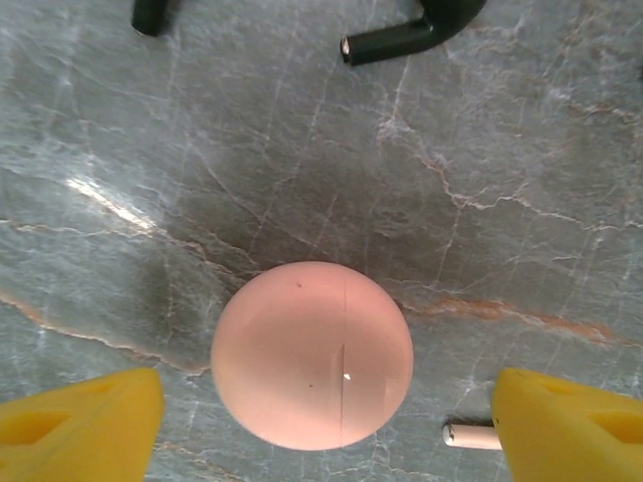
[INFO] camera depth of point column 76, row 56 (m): 0.09
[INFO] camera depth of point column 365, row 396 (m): 0.09
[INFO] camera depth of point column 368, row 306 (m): 0.09
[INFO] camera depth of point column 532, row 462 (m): 0.08
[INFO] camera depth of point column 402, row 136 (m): 0.09
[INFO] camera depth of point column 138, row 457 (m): 0.08
